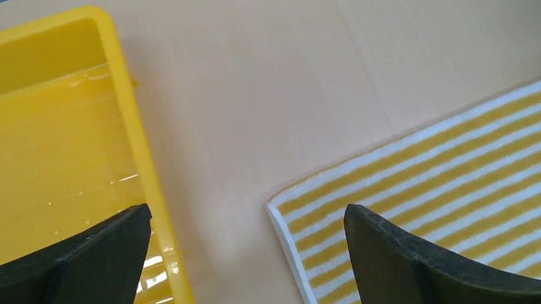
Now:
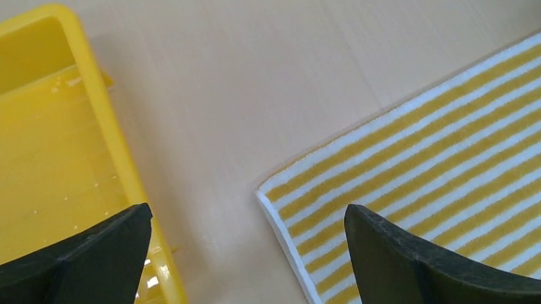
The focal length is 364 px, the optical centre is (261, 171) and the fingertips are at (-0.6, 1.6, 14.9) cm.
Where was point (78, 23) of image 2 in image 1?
[113, 26]
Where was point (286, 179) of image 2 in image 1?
[297, 195]
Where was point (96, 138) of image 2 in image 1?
[116, 136]
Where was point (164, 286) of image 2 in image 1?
[173, 288]
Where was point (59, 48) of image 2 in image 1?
[90, 47]
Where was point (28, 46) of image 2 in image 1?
[61, 43]
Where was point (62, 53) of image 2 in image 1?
[92, 52]
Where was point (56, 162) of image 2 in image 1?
[74, 157]
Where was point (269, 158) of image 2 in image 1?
[283, 173]
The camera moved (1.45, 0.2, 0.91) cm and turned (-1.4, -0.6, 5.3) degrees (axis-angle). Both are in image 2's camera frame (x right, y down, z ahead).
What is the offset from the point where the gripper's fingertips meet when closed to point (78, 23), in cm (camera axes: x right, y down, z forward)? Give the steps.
Match in image 1: (113, 26)
Lens distortion: small
With the camera's turn undone = (113, 26) rotated by (1.4, 0.6, -5.3) degrees = (103, 31)
Disparity in x = 103 − 78 = 25 px
Pixels from centre = 103 − 261 = -158 px
Depth = (focal length × move right − pixels from centre × move ahead) ÷ disparity = (364 × 1.45 − (-158) × 0.91) ÷ 25 = (527.8 − (-143.78)) ÷ 25 = 671.58 ÷ 25 = 26.9 cm
Right of the camera ≈ -13.7 cm
Down from the camera ≈ -11.0 cm
From the fingertips = (right, down, depth) − fingertips = (-13.7, -11.0, 26.9) − (-0.6, 1.6, 14.9) = (-13.1, -12.6, 12.0) cm
Between the fingers? no
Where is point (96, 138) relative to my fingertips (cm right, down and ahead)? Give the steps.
Match in image 1: (116, 136)
Lens distortion: small
With the camera's turn undone = (116, 136) rotated by (1.4, 0.6, -5.3) degrees = (117, 141)
Disparity in x = 117 − 96 = 21 px
Pixels from centre = 117 − 261 = -144 px
Depth = (focal length × move right − pixels from centre × move ahead) ÷ disparity = (364 × 1.45 − (-144) × 0.91) ÷ 21 = (527.8 − (-131.04)) ÷ 21 = 658.84 ÷ 21 = 31.4 cm
Right of the camera ≈ -14.4 cm
Down from the camera ≈ -2.8 cm
From the fingertips = (right, down, depth) − fingertips = (-14.4, -2.8, 31.4) − (-0.6, 1.6, 14.9) = (-13.8, -4.4, 16.5) cm
Between the fingers? no
